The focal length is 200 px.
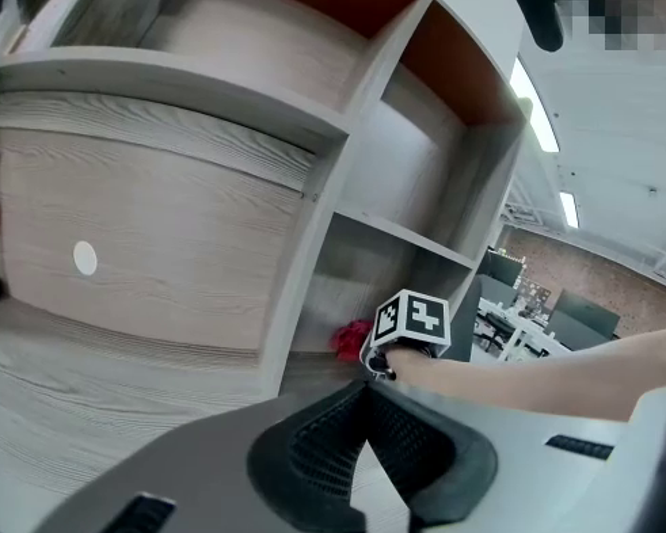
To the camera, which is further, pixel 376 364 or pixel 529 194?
pixel 529 194

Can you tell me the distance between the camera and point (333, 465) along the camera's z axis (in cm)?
6.8

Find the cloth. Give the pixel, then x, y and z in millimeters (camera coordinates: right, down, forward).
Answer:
(350, 335), at (33, 139, 396)

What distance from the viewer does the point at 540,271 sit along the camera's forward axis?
320.1 centimetres

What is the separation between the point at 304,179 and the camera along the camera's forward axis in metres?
0.27

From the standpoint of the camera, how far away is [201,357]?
0.29 m

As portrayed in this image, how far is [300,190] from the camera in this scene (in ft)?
0.90

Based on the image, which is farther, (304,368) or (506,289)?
(506,289)

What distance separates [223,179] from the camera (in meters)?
0.24

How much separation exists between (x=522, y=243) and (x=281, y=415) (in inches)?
230.13

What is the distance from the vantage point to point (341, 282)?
360mm

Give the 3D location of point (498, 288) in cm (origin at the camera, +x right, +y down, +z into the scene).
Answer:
(181.9, 22.3, 180.6)

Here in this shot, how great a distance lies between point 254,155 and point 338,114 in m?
0.14

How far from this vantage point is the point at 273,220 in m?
0.28

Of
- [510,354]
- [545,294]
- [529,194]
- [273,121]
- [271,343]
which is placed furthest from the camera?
[529,194]

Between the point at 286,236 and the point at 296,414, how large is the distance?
23.8 centimetres

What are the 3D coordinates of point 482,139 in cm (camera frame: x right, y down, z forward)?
(26.9, -25.0, 29.0)

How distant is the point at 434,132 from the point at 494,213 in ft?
0.61
